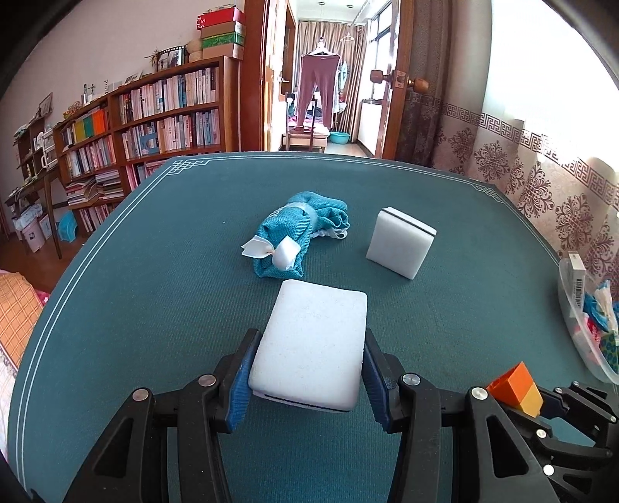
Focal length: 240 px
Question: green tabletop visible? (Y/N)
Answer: Y.

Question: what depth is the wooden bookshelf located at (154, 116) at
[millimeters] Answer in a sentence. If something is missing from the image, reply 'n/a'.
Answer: It's about 923 millimetres away.

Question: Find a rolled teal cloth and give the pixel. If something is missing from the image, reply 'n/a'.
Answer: (298, 232)

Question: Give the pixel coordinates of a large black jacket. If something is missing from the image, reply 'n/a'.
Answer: n/a

